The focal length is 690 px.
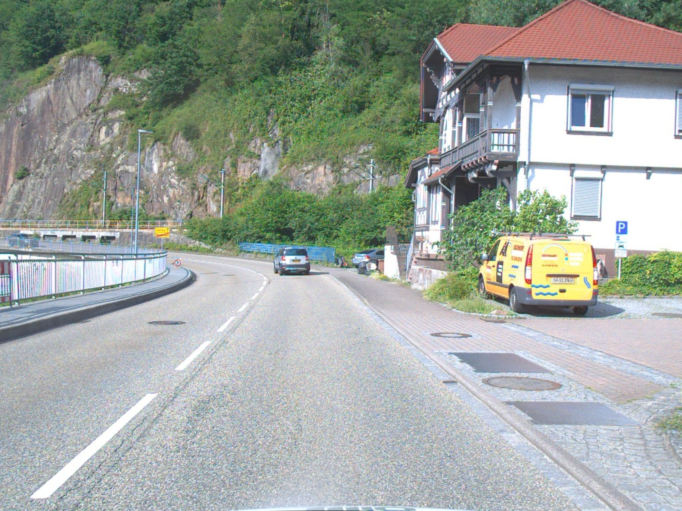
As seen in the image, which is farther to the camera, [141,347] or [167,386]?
[141,347]

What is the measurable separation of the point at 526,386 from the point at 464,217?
14.9 metres

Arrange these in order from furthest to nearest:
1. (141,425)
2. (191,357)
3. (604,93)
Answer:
(604,93), (191,357), (141,425)

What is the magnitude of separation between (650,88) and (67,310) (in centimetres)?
2017

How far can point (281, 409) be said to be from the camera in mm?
6968

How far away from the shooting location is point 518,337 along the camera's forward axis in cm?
1286

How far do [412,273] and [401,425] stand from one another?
2081 cm

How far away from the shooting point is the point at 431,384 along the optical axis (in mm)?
8357

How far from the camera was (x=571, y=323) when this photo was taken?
613 inches

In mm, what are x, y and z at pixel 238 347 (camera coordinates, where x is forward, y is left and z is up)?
(11495, 1717, -1473)

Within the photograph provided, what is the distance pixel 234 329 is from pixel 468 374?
6451 mm

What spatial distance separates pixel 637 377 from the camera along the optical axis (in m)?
8.77

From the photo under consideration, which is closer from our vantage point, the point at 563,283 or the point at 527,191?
the point at 563,283

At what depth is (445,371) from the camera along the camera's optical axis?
9.26m

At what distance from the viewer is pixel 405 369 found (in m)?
9.38

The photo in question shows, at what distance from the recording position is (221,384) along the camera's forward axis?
8.29m

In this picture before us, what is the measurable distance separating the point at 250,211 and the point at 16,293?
183ft

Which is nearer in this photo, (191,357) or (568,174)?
(191,357)

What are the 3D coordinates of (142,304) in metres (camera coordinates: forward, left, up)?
(20.82, 6.05, -1.42)

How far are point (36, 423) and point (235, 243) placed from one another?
68632mm

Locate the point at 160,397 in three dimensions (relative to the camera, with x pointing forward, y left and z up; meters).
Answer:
(7.55, 1.99, -1.49)

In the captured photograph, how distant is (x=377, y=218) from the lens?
57.8 meters

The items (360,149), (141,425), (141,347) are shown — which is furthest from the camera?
(360,149)
